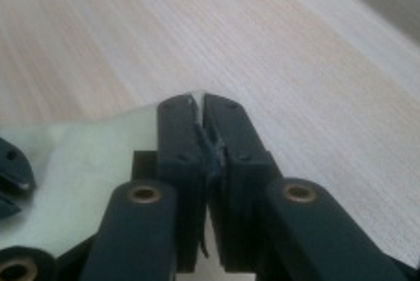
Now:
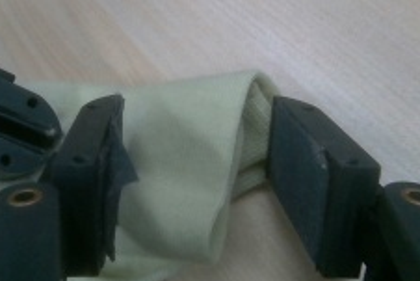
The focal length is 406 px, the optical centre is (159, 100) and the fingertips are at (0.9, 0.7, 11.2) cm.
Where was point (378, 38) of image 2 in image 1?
[332, 107]
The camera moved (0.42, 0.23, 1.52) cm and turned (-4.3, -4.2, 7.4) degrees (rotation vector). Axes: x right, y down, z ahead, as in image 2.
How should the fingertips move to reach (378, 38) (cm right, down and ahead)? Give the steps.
Same point in image 1: (332, 107)
Lens distortion: small
Without the rotation = (332, 107) rotated by (4.3, 4.2, -7.4) degrees = (366, 51)
Parallax in y = 51 - 38 = 13 px
Pixels from centre = 51 - 100 = -49 px
Depth = (focal length × move down - pixels from centre × move ahead) / parallax = (406 × 0.23 - (-49) × 1.52) / 13 = (93.38 - (-74.48)) / 13 = 167.86 / 13 = 12.9 cm
Right of the camera = (x - centre x) × depth / focal length = (378 - 159) × 12.9 / 406 = 7.0 cm
Down from the camera = (y - centre y) × depth / focal length = (38 - 100) × 12.9 / 406 = -2.0 cm
Offset = (right, down, depth) - fingertips = (7.0, -2.0, 12.9) - (0.9, 0.7, 11.2) = (6.1, -2.7, 1.7) cm
Between the fingers? no
